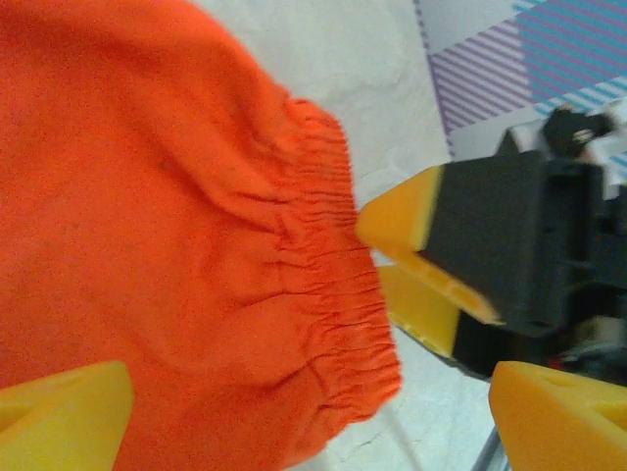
> How far laterally do the gripper fingers have to travel to be aligned with the gathered elastic waistband at (332, 294)?
Probably 0.010 meters to the right.
> fingertips to the gathered elastic waistband at (332, 294), forward component along the tool axis only?
The gathered elastic waistband at (332, 294): 0.075 meters.
